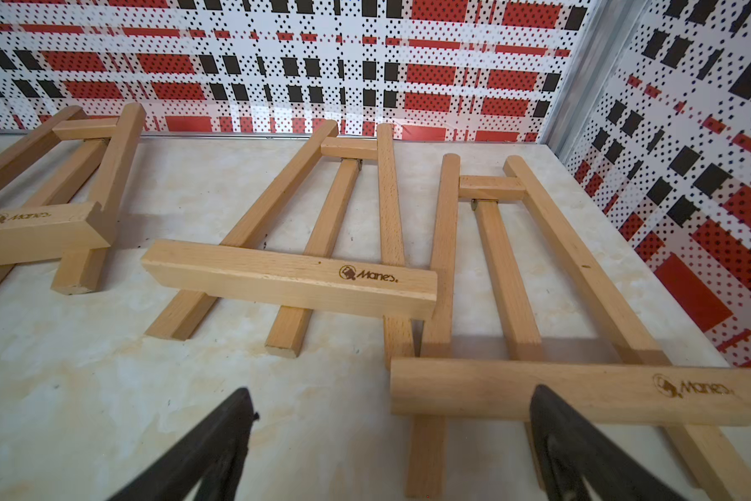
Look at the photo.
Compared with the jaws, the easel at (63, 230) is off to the left.
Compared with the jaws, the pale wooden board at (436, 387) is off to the right.
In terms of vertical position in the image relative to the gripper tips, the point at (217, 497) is further down.
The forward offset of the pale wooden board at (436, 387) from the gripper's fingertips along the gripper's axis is 1.3 inches.
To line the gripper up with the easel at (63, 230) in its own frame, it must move 0.3 inches up.
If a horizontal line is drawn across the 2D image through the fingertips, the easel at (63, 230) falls above it.
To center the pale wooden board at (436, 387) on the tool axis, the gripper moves 1.0 inches right and 1.2 inches down.
